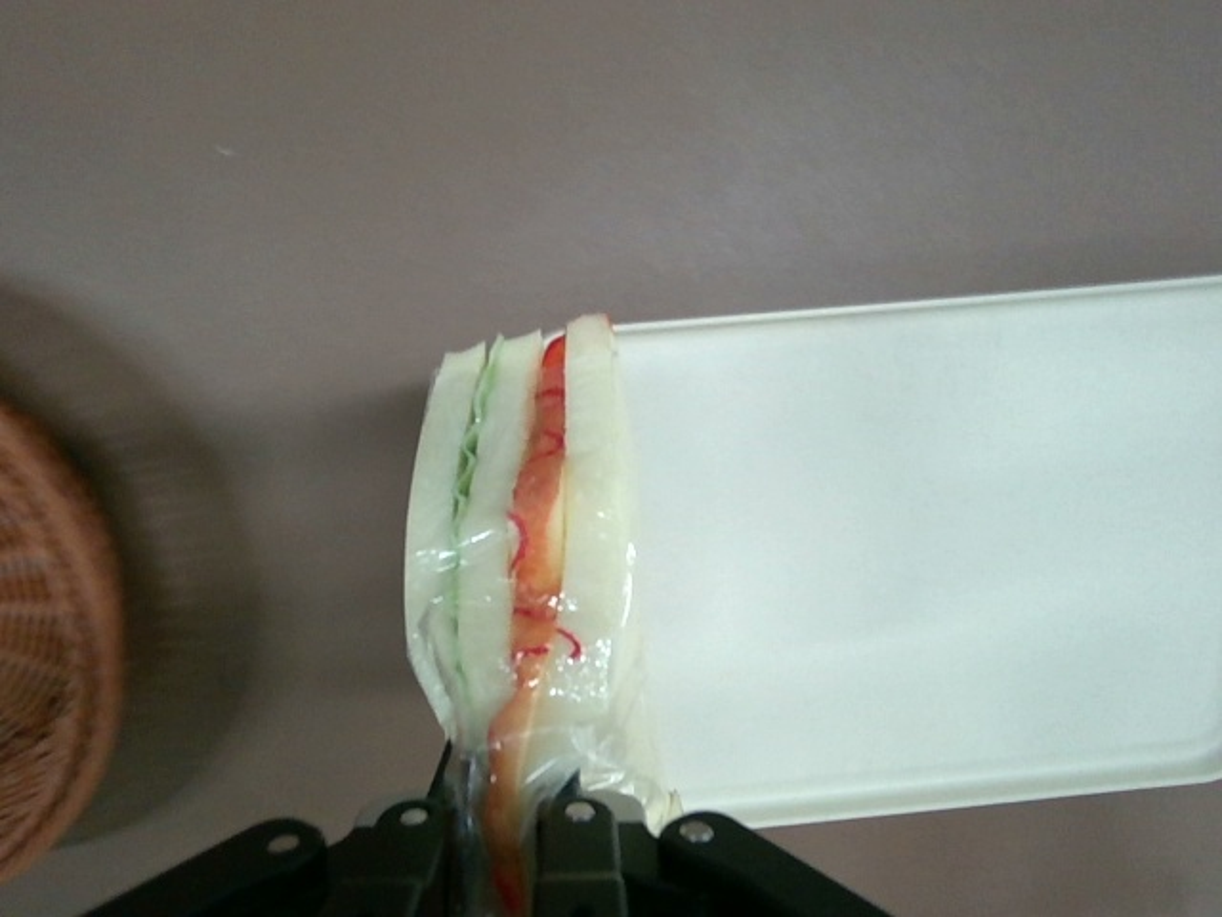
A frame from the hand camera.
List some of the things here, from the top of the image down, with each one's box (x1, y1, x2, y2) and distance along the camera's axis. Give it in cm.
- white rectangular tray: [619, 279, 1222, 825], 37.1 cm
- brown wicker basket: [0, 403, 122, 881], 29.3 cm

